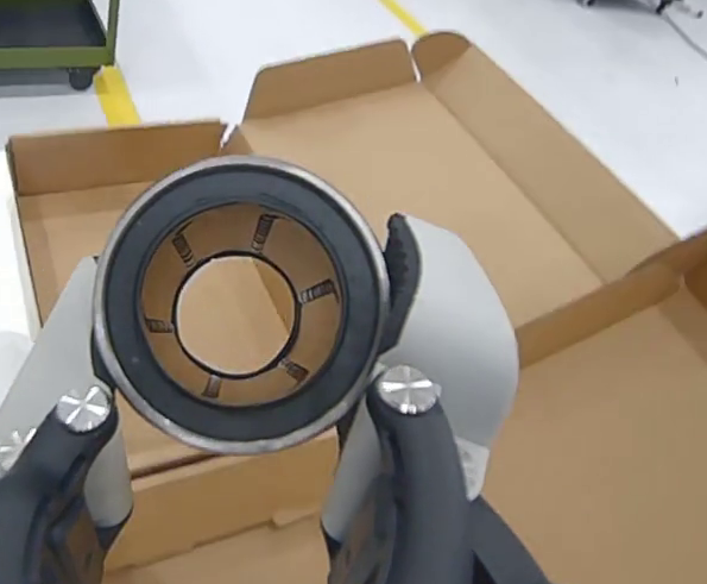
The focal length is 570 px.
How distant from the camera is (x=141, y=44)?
1666 mm

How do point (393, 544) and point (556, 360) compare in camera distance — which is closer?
point (393, 544)

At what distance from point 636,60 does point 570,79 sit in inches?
22.34

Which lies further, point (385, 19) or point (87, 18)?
point (385, 19)

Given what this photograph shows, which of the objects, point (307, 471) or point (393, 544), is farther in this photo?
point (307, 471)

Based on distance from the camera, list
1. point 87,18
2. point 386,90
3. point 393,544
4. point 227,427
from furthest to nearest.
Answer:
1. point 87,18
2. point 386,90
3. point 227,427
4. point 393,544

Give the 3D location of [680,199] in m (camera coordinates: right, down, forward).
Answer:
(1.102, -0.319, 2.158)

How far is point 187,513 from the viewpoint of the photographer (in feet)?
1.13

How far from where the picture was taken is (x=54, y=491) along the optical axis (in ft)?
0.24

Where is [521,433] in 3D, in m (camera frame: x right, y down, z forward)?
(0.097, 0.084, 0.370)

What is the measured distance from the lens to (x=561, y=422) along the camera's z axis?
36.7 cm

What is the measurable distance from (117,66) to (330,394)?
1.77 meters

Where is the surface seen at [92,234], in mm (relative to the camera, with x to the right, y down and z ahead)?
(-236, -51, 479)

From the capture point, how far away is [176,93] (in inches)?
61.58

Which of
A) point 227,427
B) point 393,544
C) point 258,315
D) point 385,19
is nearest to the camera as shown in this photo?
point 393,544

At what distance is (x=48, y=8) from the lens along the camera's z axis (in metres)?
1.44

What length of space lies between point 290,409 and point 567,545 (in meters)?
0.30

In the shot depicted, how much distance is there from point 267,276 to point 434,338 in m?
0.42

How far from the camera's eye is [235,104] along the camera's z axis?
1.63 metres

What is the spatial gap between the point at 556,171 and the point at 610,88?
2.35 metres

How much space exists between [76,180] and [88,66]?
3.727 feet

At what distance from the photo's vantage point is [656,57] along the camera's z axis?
115.20 inches

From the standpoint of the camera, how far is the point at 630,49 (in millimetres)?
2900
